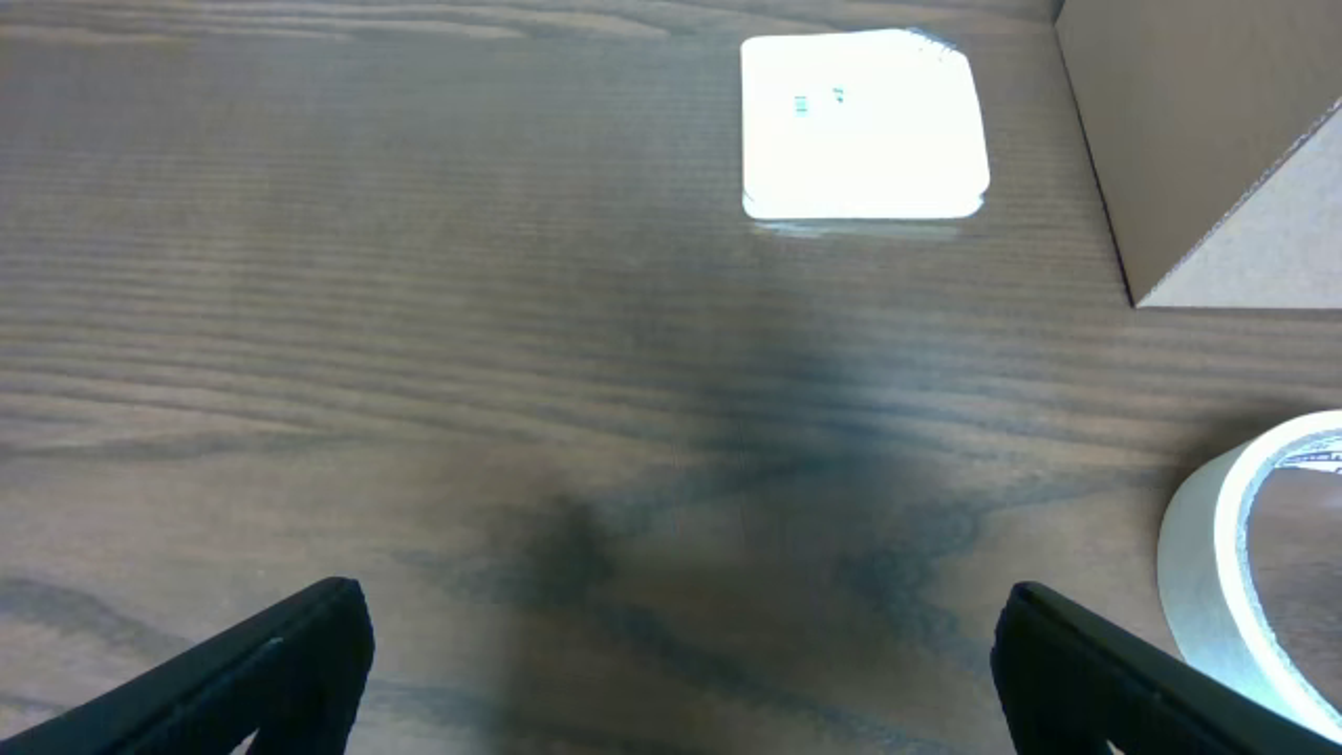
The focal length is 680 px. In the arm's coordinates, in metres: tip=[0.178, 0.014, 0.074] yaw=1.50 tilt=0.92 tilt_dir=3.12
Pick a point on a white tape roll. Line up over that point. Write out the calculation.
White tape roll: pixel (1231, 651)
Going straight down, the gripper lands at: (691, 663)
Error right in the picture ≈ 0.120 m
Error up in the picture ≈ 0.001 m
Picture right, in the arm's axes = (cos(yaw), sin(yaw)) = (cos(1.50), sin(1.50)) = (0.071, 0.997)
Picture up, in the arm's axes = (-sin(yaw), cos(yaw)) = (-0.997, 0.071)
Move = error right × picture right + error up × picture up = 0.120 × (0.071, 0.997) + 0.001 × (-0.997, 0.071) = (0.008, 0.120) m
New position = tip + move = (0.178, 0.014) + (0.008, 0.120) = (0.186, 0.134) m
Length of the move = √(0.008² + 0.120²) = 0.120 m
Lined up before moving (within 0.02 m)? 0.120 ≥ 0.02, so no
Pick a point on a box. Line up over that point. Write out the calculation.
Box: pixel (1204, 74)
Going straight down, the gripper lands at: (691, 663)
Error right in the picture ≈ 0.142 m
Error up in the picture ≈ 0.144 m
Picture right, in the arm's axes = (cos(yaw), sin(yaw)) = (cos(1.50), sin(1.50)) = (0.071, 0.997)
Picture up, in the arm's axes = (-sin(yaw), cos(yaw)) = (-0.997, 0.071)
Move = error right × picture right + error up × picture up = 0.142 × (0.071, 0.997) + 0.144 × (-0.997, 0.071) = (-0.133, 0.152) m
New position = tip + move = (0.178, 0.014) + (-0.133, 0.152) = (0.045, 0.166) m
Length of the move = √((-0.133)² + 0.152²) = 0.202 m
Lined up before moving (within 0.02 m)? 0.202 ≥ 0.02, so no
